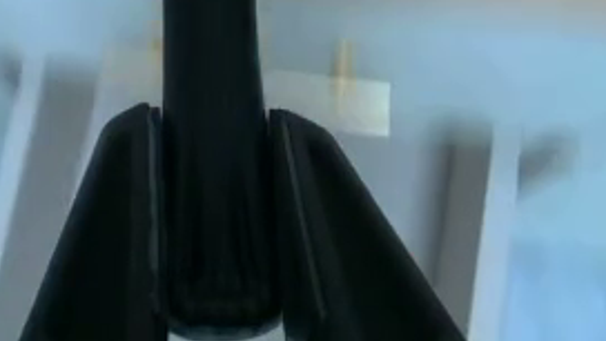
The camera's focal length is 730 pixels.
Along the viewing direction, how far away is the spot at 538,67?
The depth is 38.7 centimeters.

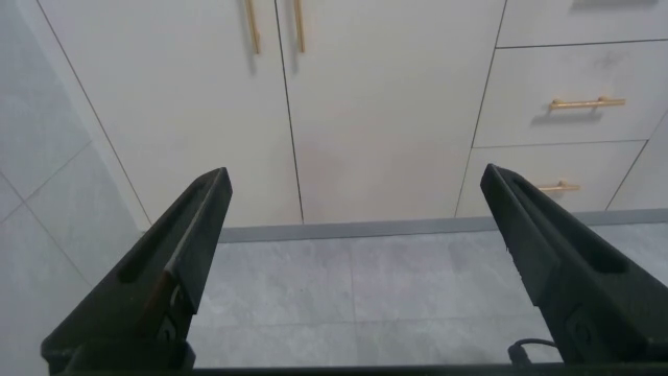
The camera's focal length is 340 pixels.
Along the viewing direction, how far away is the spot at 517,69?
The depth is 69.1 centimeters.

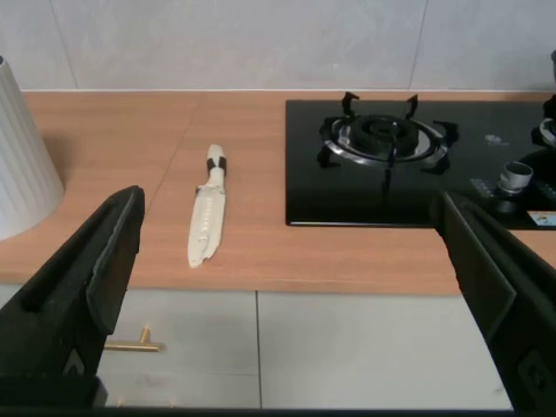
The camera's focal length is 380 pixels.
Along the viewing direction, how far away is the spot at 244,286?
The depth is 43.6 centimeters.

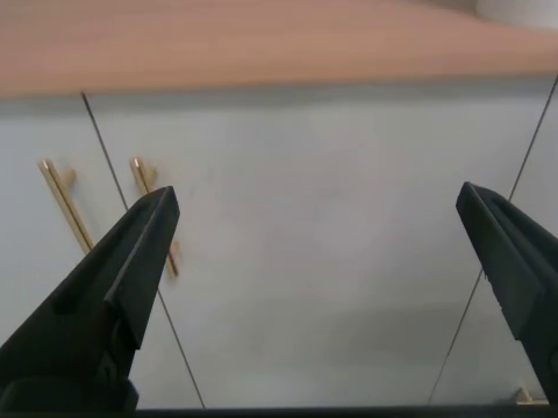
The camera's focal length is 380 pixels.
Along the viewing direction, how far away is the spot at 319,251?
The depth is 42.2 centimeters.

